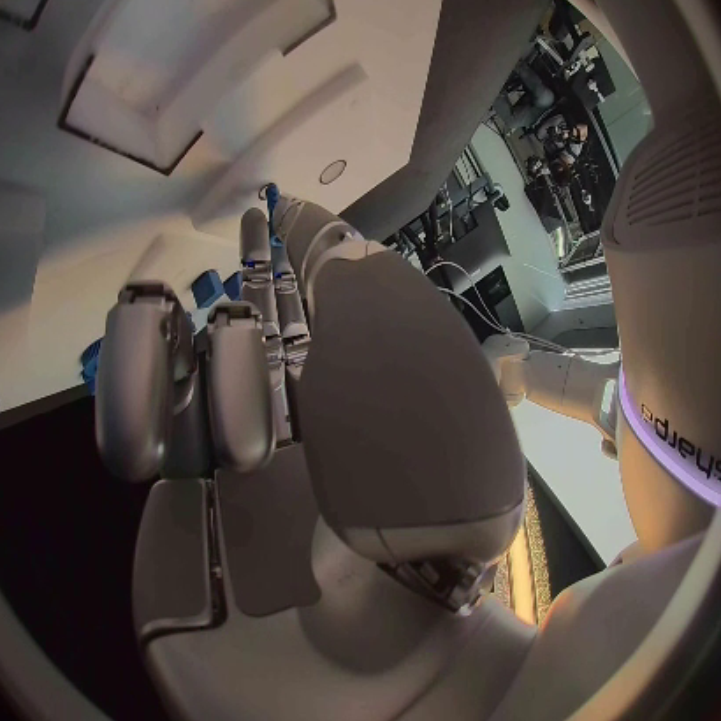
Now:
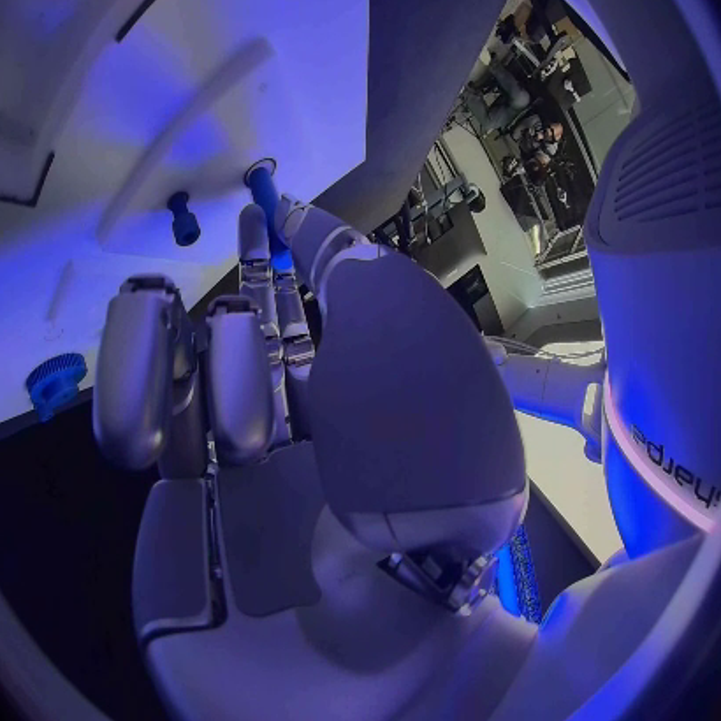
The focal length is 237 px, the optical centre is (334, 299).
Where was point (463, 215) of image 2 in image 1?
[487, 215]
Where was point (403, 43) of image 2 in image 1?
[454, 65]
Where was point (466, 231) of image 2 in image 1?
[490, 231]
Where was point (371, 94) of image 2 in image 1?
[424, 107]
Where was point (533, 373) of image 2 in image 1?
[555, 369]
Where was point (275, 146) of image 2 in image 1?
[348, 150]
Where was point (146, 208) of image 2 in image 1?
[240, 194]
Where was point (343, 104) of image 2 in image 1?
[402, 116]
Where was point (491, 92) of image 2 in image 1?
[515, 90]
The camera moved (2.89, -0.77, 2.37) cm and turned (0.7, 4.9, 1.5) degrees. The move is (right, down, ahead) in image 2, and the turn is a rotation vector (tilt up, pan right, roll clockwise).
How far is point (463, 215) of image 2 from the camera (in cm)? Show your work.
Match in image 1: (487, 215)
Lens distortion: too large to triangulate
Estimated depth ~ 138.2 cm
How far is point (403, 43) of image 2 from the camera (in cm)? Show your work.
Match in image 1: (454, 65)
Lens distortion: too large to triangulate
Estimated depth ~ 11.1 cm
